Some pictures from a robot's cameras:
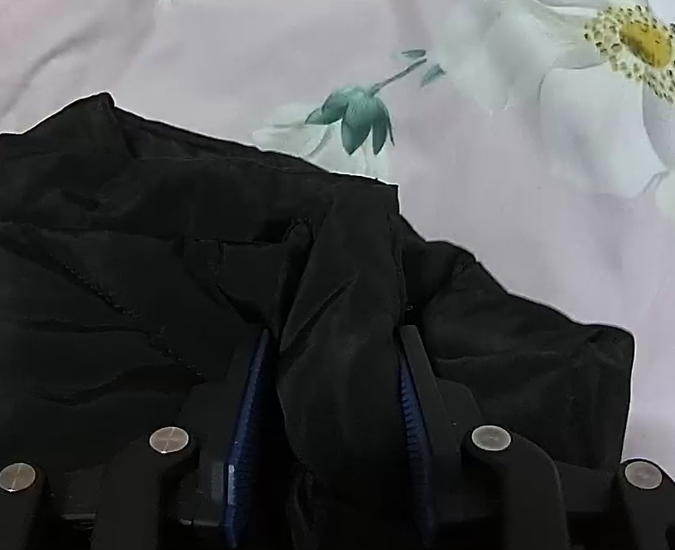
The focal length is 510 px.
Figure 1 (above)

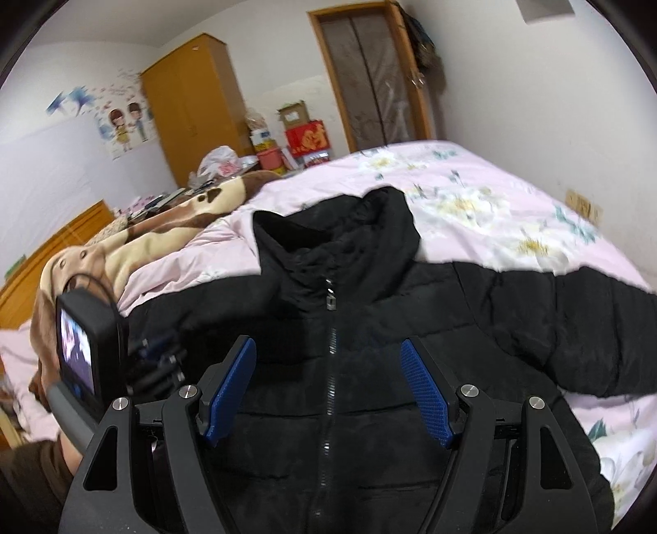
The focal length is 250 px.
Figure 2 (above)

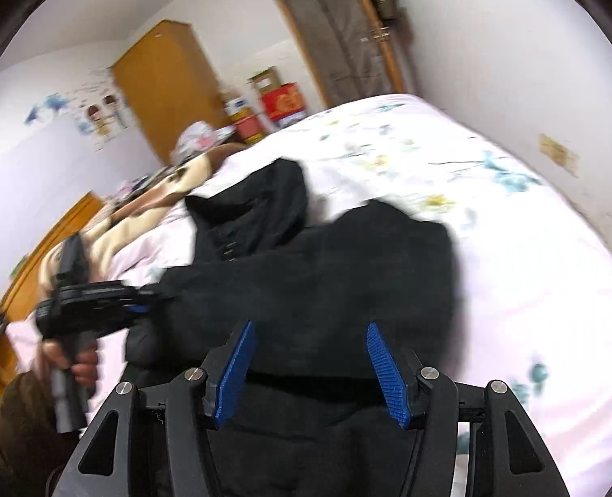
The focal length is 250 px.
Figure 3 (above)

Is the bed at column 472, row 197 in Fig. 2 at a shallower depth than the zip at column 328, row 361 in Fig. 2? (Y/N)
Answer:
N
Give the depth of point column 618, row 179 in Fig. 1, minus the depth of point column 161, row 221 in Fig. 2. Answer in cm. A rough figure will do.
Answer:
-67 cm
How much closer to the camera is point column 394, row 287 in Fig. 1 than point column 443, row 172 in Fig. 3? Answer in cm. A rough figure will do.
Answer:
21 cm
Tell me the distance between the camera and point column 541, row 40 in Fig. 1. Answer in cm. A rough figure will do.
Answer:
approximately 17 cm
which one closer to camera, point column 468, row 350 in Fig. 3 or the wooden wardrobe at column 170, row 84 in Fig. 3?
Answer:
point column 468, row 350 in Fig. 3
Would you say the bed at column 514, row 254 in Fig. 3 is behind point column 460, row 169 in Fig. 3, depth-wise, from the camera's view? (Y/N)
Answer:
N
